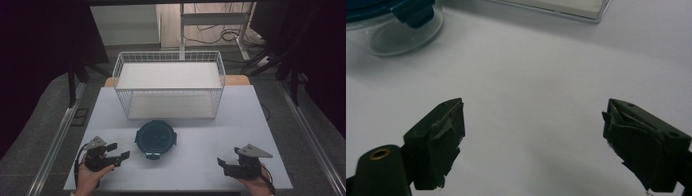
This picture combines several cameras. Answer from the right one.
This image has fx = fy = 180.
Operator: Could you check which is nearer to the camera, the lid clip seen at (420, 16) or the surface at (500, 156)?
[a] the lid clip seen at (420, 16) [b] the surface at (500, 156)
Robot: b
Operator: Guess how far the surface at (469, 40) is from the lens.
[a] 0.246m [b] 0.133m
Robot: a
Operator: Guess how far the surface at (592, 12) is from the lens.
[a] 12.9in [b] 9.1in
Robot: b
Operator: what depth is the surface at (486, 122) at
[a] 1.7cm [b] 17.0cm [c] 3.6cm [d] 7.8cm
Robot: b
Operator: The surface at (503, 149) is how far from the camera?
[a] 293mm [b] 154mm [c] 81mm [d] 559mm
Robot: b
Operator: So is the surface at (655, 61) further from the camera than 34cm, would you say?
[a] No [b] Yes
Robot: a
